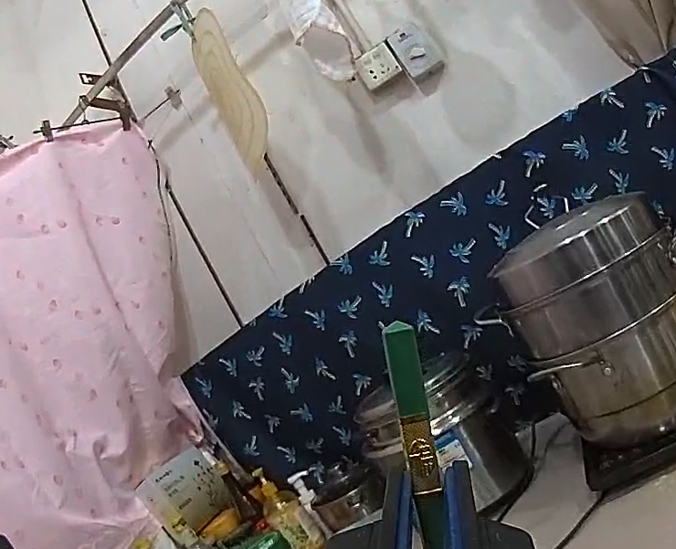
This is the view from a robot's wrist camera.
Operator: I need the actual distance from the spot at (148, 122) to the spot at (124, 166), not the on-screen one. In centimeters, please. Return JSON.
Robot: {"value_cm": 16.9}
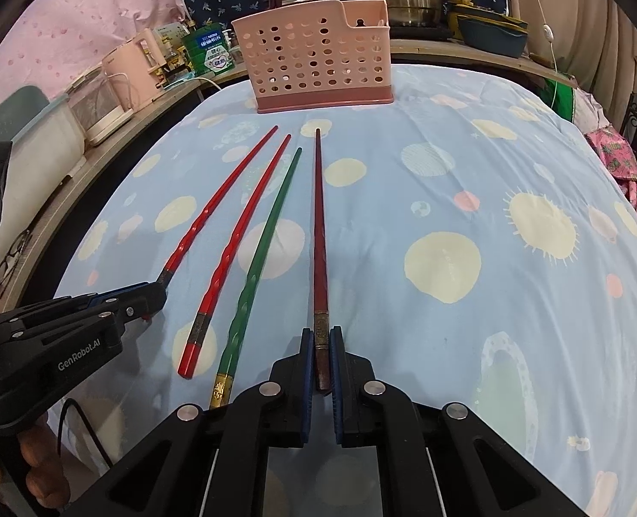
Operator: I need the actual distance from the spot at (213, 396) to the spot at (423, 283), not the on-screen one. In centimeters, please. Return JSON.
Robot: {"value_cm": 12.3}
